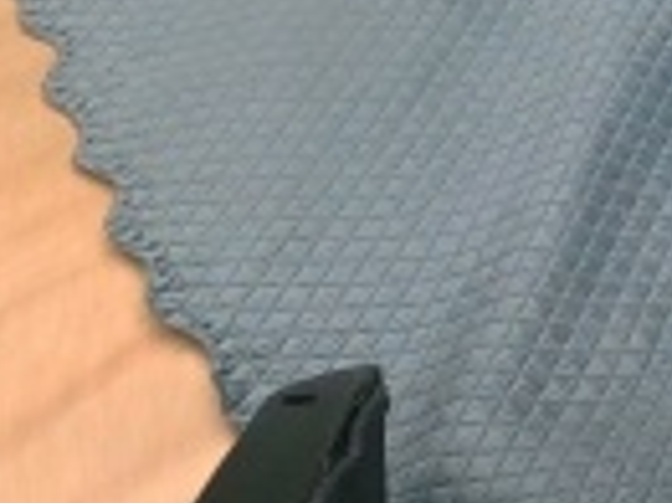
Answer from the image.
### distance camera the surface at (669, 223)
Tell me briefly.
128 mm.

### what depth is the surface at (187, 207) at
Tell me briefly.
The camera is 140 mm from the surface at (187, 207).

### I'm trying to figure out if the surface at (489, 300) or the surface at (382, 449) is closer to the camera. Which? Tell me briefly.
Looks like the surface at (382, 449).

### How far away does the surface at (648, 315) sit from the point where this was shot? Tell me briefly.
The depth is 121 mm.

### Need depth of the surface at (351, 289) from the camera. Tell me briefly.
Roughly 129 mm from the viewpoint.

